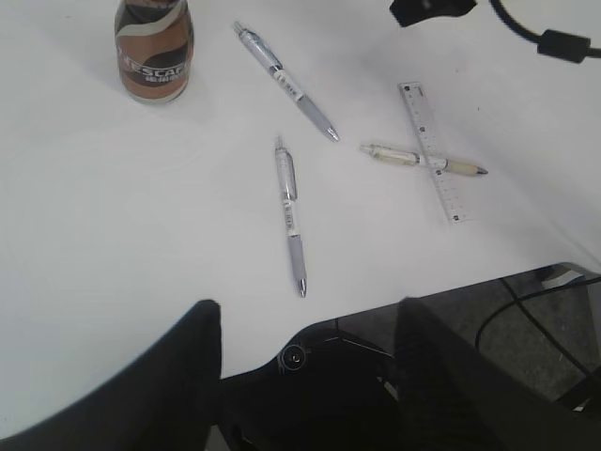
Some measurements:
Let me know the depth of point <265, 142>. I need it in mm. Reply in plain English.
Point <265, 142> lies at roughly 433 mm from the camera.

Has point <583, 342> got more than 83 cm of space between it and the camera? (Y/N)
Y

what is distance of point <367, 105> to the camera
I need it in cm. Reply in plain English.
The z-distance from the camera to point <367, 105> is 47.8 cm.

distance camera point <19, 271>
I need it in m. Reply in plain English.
The depth of point <19, 271> is 0.347 m.

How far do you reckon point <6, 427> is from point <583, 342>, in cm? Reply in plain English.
The straight-line distance between point <6, 427> and point <583, 342> is 180.9 cm.

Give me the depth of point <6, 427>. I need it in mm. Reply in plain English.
The z-distance from the camera to point <6, 427> is 324 mm.

